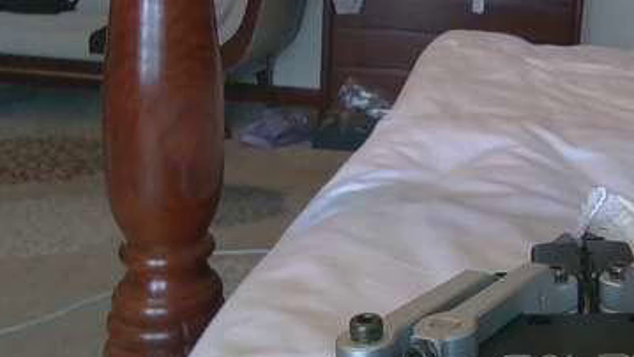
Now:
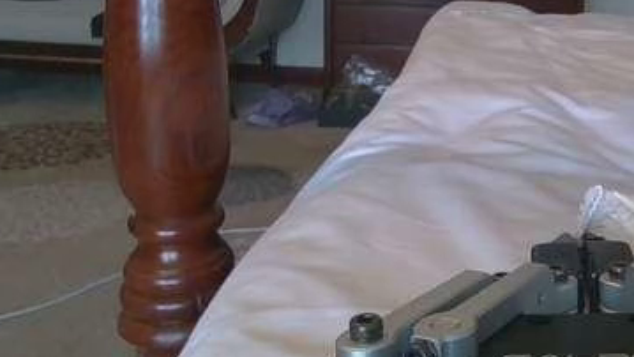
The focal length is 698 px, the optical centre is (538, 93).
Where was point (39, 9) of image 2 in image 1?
[38, 23]
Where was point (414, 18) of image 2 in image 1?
[411, 43]
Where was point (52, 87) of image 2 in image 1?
[46, 101]
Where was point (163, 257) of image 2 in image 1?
[152, 285]
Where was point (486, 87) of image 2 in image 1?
[478, 124]
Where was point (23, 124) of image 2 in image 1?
[16, 138]
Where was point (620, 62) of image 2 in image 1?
[612, 99]
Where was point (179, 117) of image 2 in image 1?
[174, 148]
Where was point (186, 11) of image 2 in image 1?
[185, 45]
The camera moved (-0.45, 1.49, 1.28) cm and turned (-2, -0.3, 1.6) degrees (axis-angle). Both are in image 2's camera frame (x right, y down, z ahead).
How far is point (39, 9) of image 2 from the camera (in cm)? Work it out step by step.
Same point in image 1: (38, 23)
Lens distortion: too large to triangulate
Depth by eye: about 290.3 cm
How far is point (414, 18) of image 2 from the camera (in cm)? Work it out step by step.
Same point in image 1: (411, 43)
Lens distortion: small
With the camera's turn undone = (411, 43) rotated by (2, 0.3, -1.6) degrees = (413, 22)
Parallax in y = 22 - 18 = 4 px, too small to triangulate
Depth by eye: about 313.4 cm
